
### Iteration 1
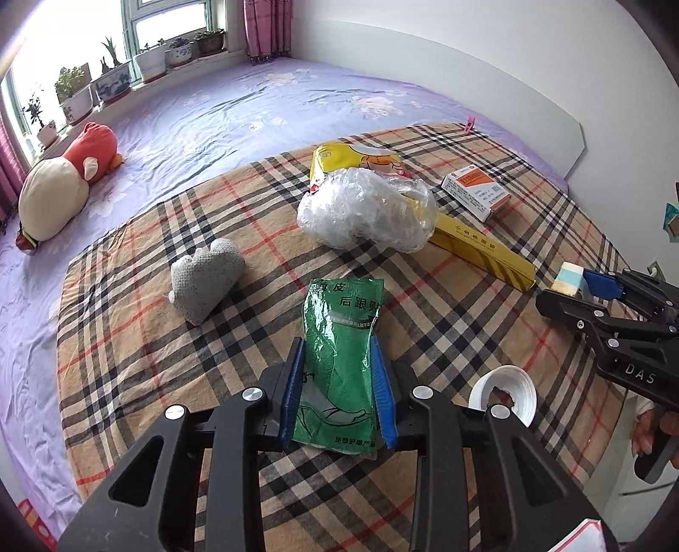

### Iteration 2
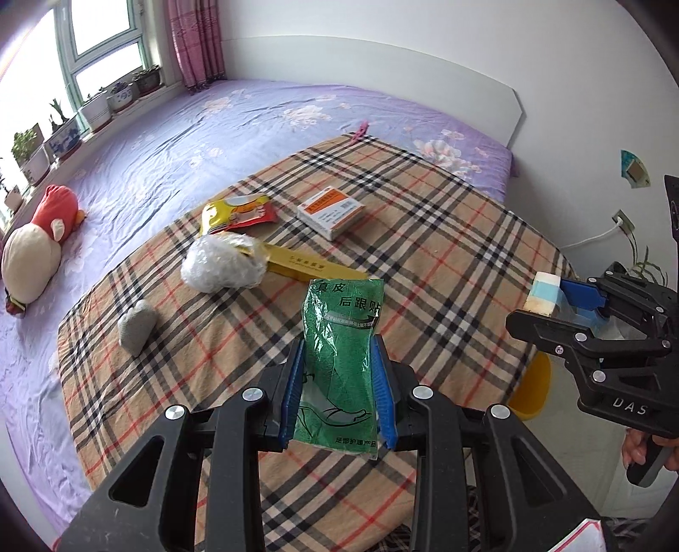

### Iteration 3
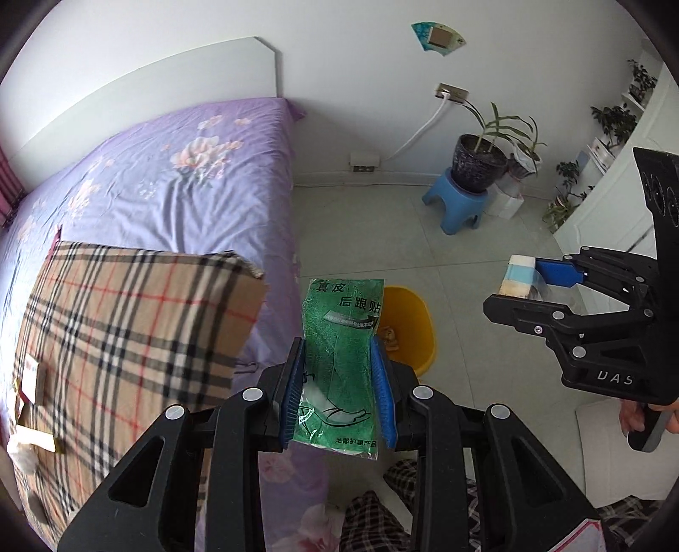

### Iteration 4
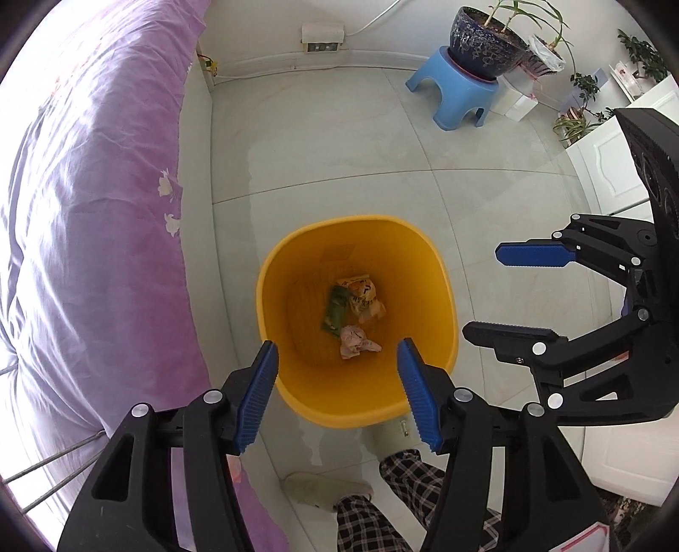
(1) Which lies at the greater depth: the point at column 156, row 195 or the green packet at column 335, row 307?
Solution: The green packet at column 335, row 307
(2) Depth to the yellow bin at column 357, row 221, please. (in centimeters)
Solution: 27.3 centimeters
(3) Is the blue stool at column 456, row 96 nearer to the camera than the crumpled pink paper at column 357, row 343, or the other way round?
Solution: The crumpled pink paper
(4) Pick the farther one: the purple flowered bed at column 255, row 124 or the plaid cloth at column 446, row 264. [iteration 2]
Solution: The purple flowered bed
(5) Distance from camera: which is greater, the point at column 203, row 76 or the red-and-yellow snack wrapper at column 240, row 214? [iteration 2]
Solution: The point at column 203, row 76
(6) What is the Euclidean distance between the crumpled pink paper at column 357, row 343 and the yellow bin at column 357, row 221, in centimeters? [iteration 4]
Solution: 23.4 centimeters
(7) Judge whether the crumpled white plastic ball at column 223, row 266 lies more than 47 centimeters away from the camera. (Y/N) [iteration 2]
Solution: N
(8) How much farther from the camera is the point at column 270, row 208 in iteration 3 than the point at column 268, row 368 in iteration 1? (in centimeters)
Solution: 45.2 centimeters
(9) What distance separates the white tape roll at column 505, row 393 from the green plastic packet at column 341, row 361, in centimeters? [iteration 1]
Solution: 9.4 centimeters
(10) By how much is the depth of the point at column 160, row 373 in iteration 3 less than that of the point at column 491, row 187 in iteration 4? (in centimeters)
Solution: 60.7 centimeters
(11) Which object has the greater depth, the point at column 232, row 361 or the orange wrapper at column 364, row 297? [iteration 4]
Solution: The point at column 232, row 361
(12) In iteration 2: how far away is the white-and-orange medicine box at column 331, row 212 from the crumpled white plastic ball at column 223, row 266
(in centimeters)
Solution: 11.3 centimeters
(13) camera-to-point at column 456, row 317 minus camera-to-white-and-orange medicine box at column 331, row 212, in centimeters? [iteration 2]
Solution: -4.9 centimeters
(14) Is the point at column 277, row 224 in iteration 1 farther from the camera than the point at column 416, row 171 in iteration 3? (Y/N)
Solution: N
